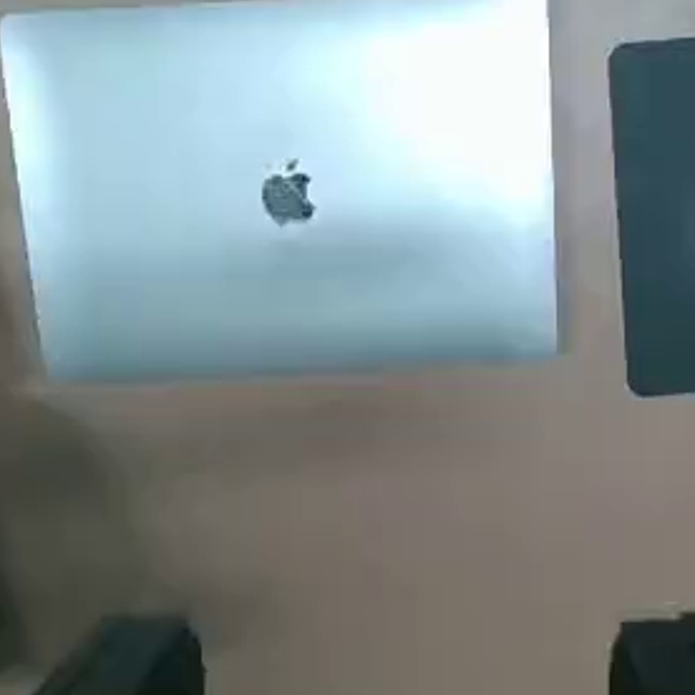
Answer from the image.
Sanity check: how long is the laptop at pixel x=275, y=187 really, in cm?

30.5 cm

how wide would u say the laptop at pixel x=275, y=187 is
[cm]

21.2 cm

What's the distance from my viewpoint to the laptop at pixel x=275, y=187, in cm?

55.8 cm

